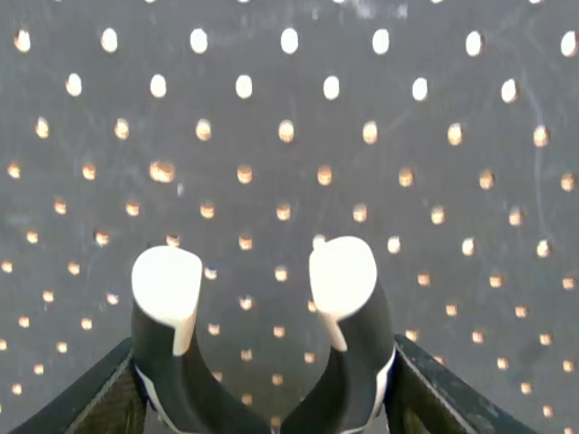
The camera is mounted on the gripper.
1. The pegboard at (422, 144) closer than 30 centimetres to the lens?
yes
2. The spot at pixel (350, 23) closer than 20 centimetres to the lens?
yes
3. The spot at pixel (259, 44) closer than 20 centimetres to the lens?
yes
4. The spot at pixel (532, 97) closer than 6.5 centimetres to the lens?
no
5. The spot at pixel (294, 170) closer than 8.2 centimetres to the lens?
no
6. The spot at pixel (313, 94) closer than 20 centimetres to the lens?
yes
